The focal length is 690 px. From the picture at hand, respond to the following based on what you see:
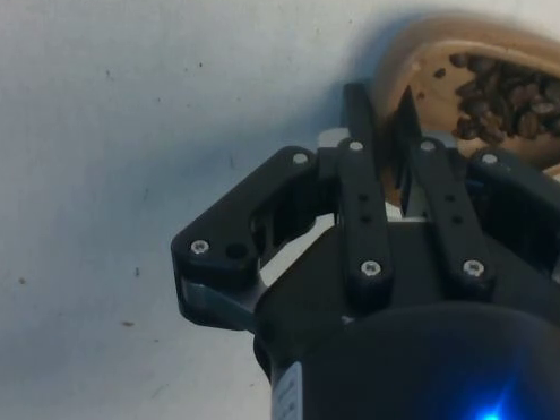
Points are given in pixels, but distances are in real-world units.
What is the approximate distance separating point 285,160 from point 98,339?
183 millimetres

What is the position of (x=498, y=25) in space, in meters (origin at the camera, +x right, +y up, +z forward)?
(0.077, 0.065, 0.245)

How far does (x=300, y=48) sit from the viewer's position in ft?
0.825

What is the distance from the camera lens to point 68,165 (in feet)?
0.895

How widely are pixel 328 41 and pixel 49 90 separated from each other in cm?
10.3

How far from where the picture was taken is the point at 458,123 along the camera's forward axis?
27.1 cm

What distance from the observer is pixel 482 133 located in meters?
0.272

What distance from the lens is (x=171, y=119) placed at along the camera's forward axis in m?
0.265

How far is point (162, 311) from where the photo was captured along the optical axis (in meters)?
0.326

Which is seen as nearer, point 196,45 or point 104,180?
point 196,45

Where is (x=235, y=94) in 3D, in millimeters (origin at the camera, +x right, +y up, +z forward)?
(-17, 44, 260)

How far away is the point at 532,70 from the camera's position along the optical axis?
25.7 centimetres

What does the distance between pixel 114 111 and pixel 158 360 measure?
142 mm

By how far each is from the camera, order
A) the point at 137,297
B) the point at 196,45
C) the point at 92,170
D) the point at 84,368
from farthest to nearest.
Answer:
the point at 84,368
the point at 137,297
the point at 92,170
the point at 196,45

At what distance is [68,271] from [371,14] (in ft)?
0.556

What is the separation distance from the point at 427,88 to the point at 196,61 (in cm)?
8.6

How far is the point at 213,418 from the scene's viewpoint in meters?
0.379

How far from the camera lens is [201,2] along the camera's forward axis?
23.8 cm

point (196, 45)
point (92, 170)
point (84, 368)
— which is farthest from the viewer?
point (84, 368)

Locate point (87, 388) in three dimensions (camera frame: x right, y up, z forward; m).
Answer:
(-0.098, -0.091, 0.354)

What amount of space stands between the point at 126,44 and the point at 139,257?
10.0cm

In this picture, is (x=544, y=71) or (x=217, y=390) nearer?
(x=544, y=71)

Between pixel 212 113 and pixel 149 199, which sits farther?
pixel 149 199
